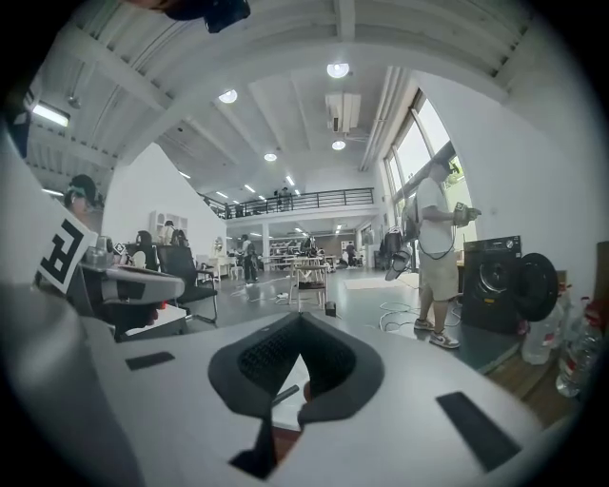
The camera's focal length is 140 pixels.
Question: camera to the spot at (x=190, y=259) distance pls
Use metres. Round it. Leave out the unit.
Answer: 1.7

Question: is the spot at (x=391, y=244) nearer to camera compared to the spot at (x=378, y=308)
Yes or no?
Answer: No.

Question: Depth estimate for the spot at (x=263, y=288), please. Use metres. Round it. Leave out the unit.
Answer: 3.3

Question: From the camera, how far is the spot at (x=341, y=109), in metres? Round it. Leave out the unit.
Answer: 3.3

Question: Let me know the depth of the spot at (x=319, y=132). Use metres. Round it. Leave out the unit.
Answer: 4.7

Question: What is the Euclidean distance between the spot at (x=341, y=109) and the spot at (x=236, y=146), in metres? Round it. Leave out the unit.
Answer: 4.4

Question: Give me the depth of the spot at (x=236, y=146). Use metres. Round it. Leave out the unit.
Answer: 5.2

